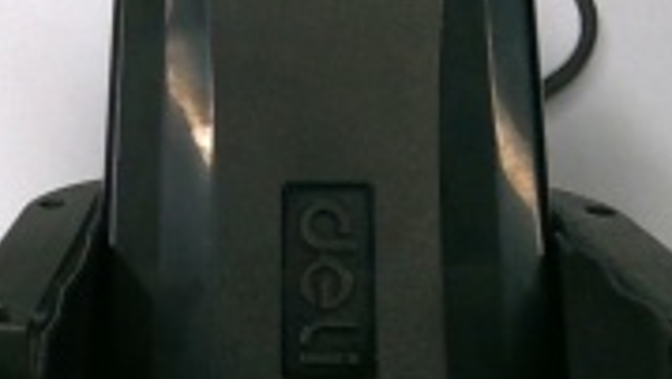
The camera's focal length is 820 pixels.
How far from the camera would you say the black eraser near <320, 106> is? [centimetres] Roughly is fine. 8 centimetres.
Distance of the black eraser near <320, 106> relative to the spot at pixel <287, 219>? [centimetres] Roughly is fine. 1 centimetre.
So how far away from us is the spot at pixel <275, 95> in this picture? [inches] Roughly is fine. 3 inches.
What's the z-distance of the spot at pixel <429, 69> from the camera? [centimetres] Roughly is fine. 8 centimetres.
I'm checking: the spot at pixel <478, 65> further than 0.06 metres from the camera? Yes.
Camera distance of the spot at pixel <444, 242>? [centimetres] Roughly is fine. 8 centimetres.
